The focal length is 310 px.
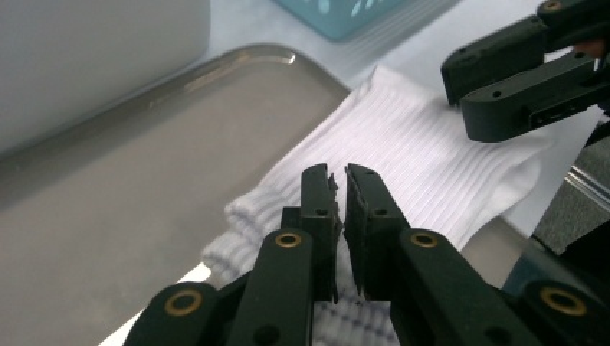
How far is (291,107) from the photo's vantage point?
6.65 inches

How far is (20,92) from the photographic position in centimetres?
11.6

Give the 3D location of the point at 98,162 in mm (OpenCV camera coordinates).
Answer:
(-91, -4, 136)

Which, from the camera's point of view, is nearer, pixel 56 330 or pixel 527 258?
pixel 56 330

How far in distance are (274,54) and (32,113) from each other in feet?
0.39

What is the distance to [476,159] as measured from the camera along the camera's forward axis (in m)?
0.15

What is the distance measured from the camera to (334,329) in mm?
101

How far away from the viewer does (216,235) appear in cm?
12.7

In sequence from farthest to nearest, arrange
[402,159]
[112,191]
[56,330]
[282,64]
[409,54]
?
[409,54] > [282,64] > [402,159] > [112,191] > [56,330]

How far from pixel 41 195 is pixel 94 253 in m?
0.04

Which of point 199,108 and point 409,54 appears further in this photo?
point 409,54

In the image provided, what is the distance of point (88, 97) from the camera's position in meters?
0.14

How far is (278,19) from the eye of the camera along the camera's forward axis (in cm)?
20.8

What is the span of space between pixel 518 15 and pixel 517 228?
0.21m

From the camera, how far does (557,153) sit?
183 millimetres

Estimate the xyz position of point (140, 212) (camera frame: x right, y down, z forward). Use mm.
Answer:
(-68, 17, 128)

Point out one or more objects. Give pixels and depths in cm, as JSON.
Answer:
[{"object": "white ribbed sock", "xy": [402, 152], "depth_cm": 15.6}]

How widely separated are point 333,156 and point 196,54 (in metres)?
0.10
